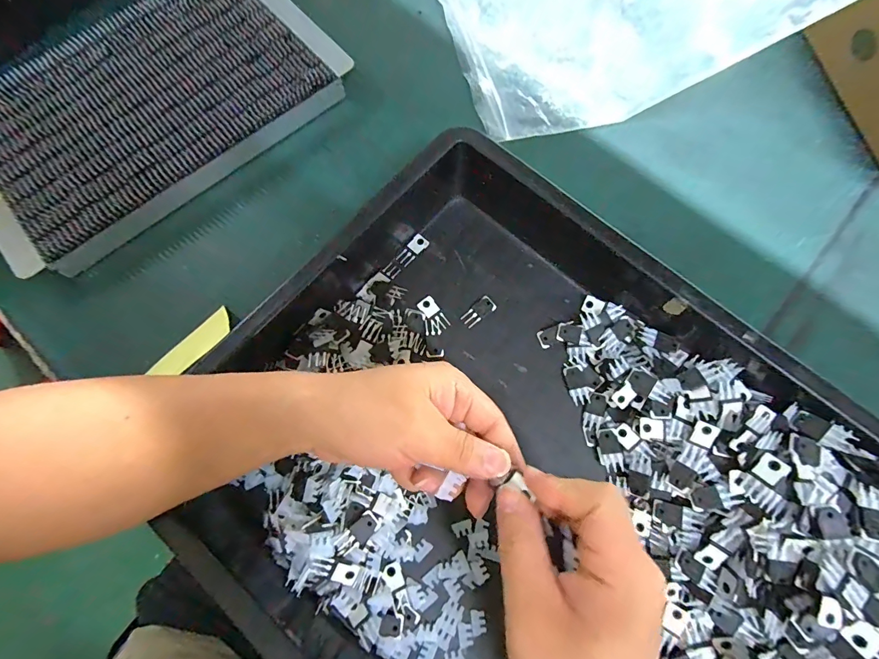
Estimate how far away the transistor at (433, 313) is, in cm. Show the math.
Endpoints: (419, 301), (441, 334)
Physical span ≈ 3.6 cm
Span in pixels = √((441 − 419)² + (334 − 301)²) = 40 px
Focal length ≈ 390 px
Depth = focal length × physical span / span in pixels = 390 × 3.6 / 40 = 35.1 cm
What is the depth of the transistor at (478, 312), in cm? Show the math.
Endpoints: (462, 323), (493, 300)
Physical span ≈ 3.5 cm
Span in pixels = √((493 − 462)² + (323 − 300)²) = 39 px
Depth = focal length × physical span / span in pixels = 390 × 3.5 / 39 = 35.0 cm
